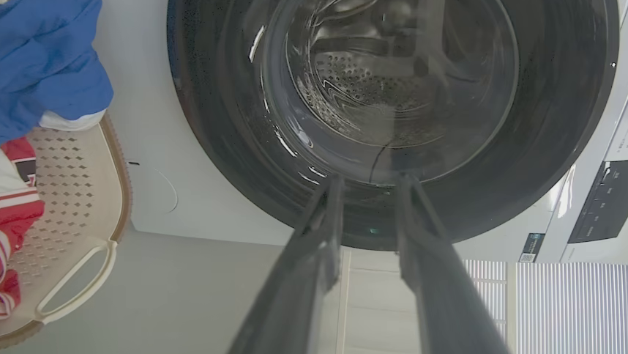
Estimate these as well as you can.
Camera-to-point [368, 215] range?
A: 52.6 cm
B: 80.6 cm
A
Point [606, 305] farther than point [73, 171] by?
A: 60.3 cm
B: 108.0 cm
B
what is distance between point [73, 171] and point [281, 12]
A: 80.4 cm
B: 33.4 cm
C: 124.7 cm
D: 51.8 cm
B
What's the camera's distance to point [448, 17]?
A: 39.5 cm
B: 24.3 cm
A
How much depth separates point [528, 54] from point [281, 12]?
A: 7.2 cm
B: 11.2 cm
A
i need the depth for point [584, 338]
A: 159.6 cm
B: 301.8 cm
A
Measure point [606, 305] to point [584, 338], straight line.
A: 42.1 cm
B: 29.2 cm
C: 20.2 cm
C
